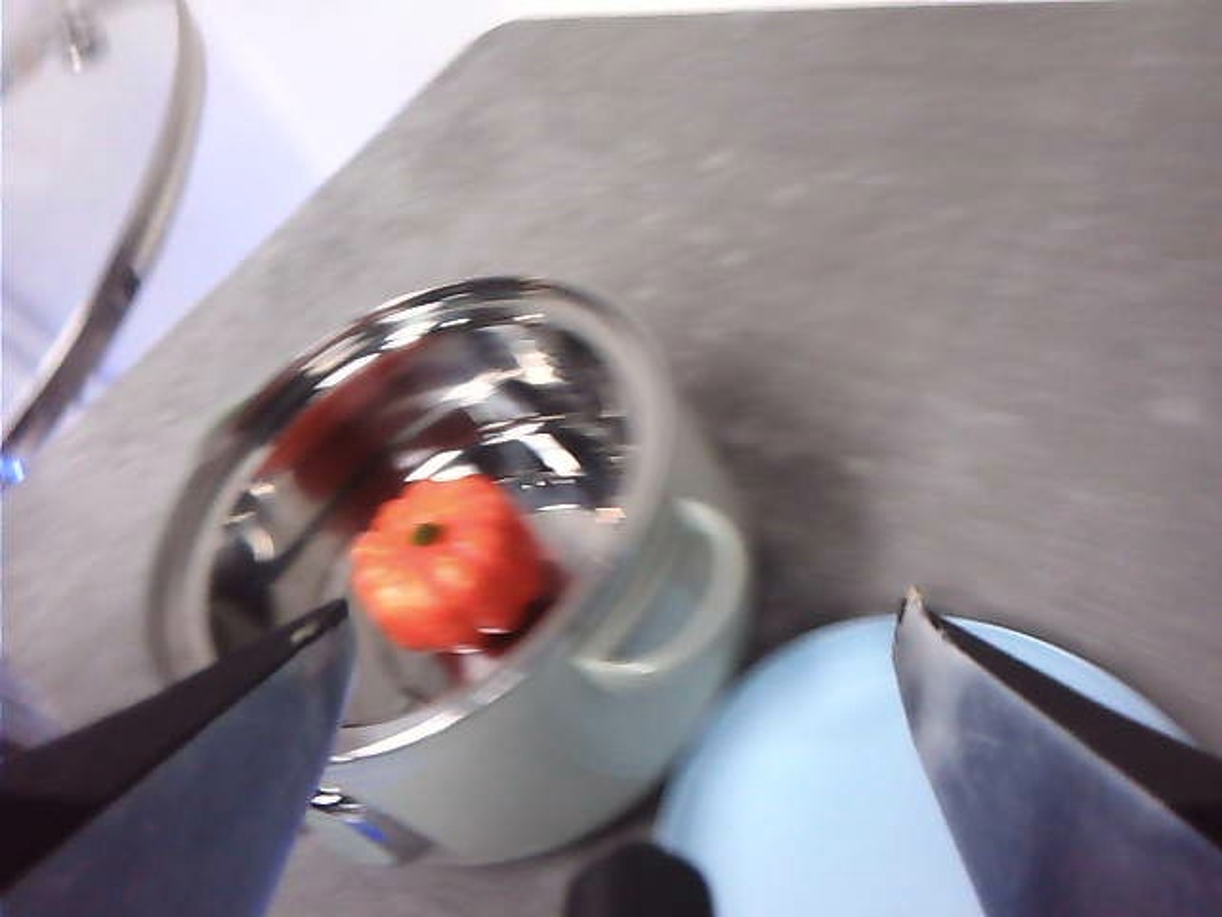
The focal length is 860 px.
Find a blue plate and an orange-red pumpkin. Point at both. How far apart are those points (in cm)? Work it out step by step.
Blue plate: pixel (821, 805), depth ~ 34.5 cm
Orange-red pumpkin: pixel (449, 558), depth ~ 35.6 cm
Offset in the image plane ~ 18.0 cm
Depth offset = 35.6 - 34.5 = 1.1 cm
Distance = sqrt(offset in the image plane**2 + depth offset**2) = sqrt(18.0**2 + 1.1**2) = 18.0 cm
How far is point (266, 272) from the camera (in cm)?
80.0
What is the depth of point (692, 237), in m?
0.599
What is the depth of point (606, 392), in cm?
38.3
